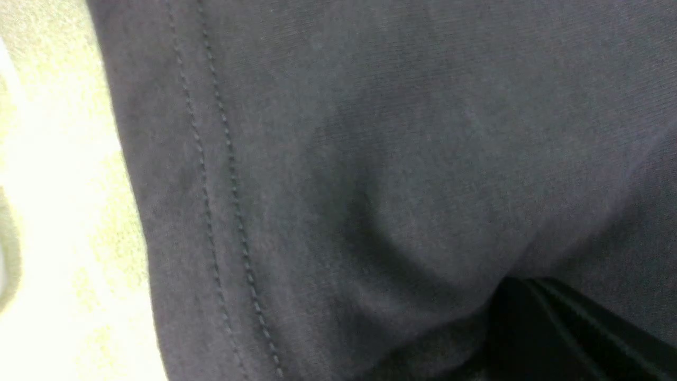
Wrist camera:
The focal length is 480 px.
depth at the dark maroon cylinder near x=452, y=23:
Not visible.
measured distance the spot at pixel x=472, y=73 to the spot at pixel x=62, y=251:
100 mm.
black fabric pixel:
x=369, y=158
